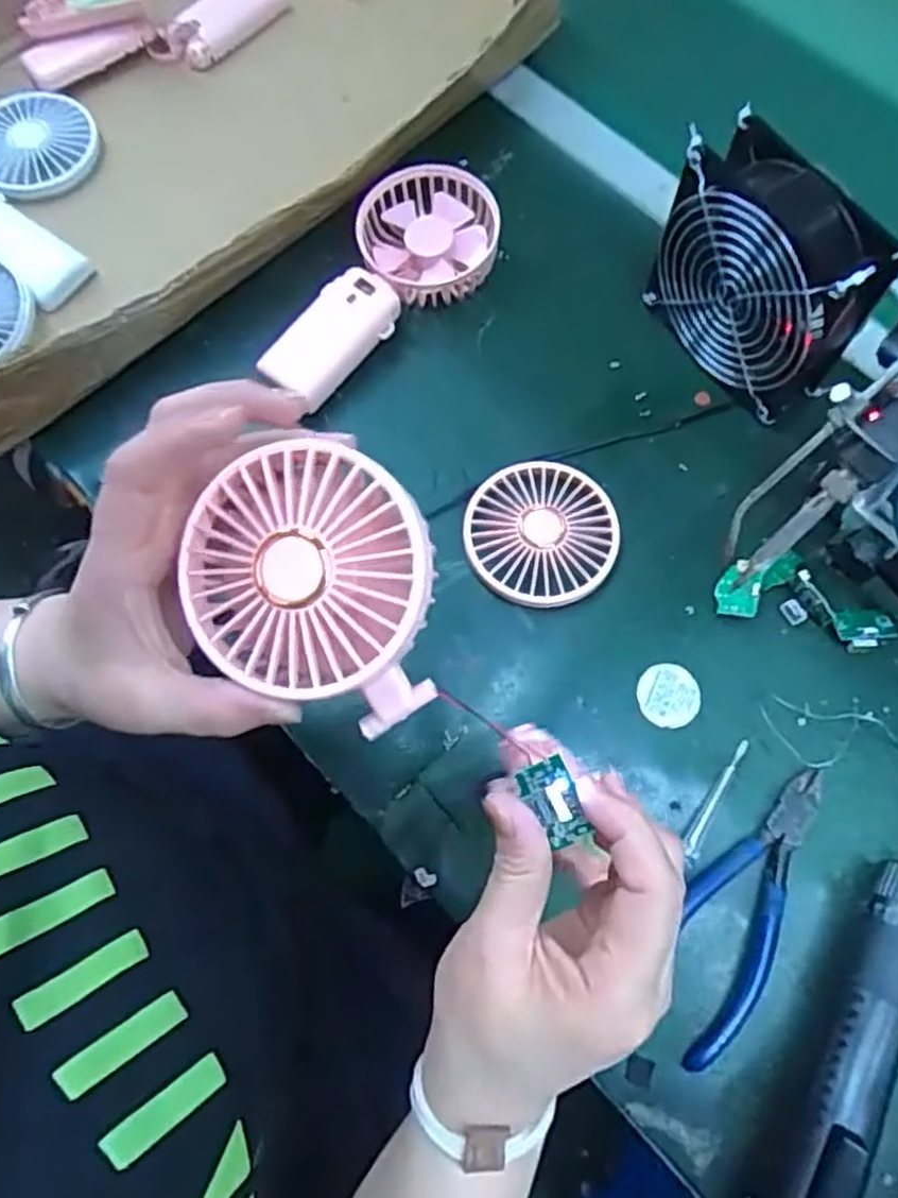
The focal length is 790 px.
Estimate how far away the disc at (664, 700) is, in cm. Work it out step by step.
Edges: (668, 663), (668, 730)
Actual size ≈ 3.7 cm
Apparent size = 730 − 663 = 67 px
Distance from the camera = focal length × actual size ÷ apparent size = 790 × 3.7 ÷ 67 = 43.6 cm
